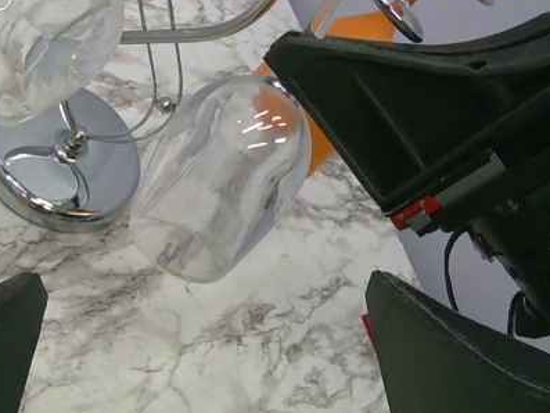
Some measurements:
nearest to cam (point x=326, y=190|point x=315, y=50): Point x=315, y=50.
nearest to cam (point x=384, y=340|point x=309, y=185): Point x=384, y=340.
nearest to cam (point x=86, y=53|point x=226, y=377): Point x=86, y=53.
camera range to point x=14, y=229: 420 mm.
point x=315, y=50 / point x=309, y=185 distance: 494 mm.
